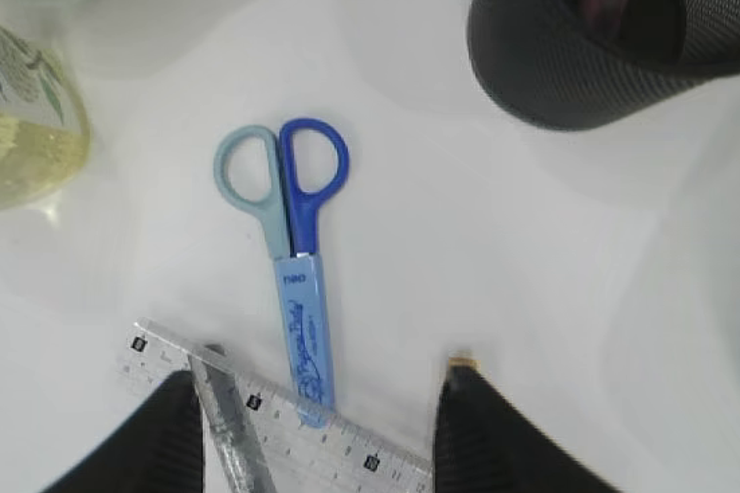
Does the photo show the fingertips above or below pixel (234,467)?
above
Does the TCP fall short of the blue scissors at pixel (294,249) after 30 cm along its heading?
no
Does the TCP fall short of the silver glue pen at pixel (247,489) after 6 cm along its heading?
yes
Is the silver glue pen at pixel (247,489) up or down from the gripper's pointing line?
down
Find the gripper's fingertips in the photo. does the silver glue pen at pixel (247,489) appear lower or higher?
lower
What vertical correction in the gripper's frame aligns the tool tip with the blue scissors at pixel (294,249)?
down: 3.5 cm
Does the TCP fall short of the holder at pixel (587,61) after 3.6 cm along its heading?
yes
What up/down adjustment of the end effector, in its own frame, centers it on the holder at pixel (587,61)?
up: 4.5 cm
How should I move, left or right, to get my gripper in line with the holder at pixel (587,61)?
right
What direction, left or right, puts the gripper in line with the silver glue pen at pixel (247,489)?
left
